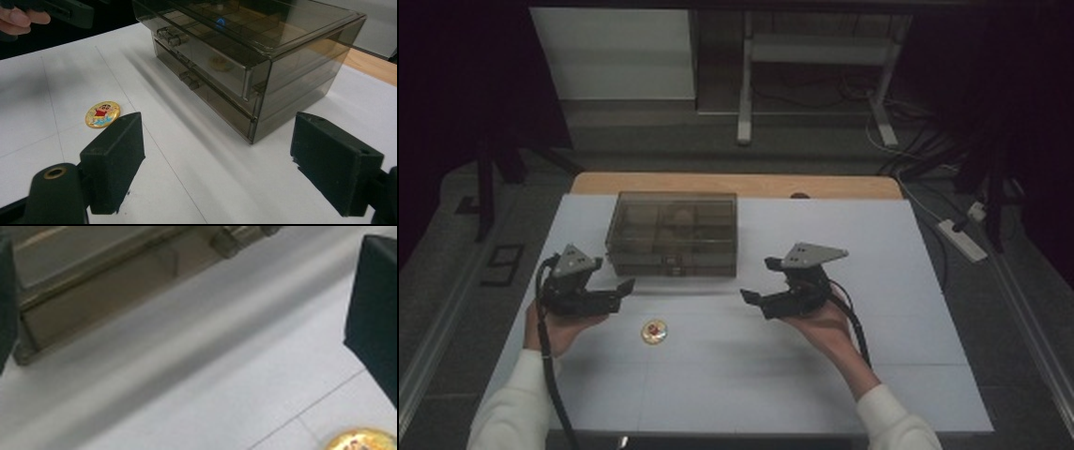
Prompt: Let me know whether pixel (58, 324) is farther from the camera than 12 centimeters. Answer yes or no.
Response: yes

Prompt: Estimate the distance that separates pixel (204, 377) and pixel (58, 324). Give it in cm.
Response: That's roughly 6.5 centimeters.

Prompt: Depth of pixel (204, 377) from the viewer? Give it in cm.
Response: The depth is 20.3 centimeters.

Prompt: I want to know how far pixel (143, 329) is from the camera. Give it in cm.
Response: About 21.3 centimeters.

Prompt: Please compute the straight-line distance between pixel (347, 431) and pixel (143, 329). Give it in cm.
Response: Somewhere around 9.3 centimeters.

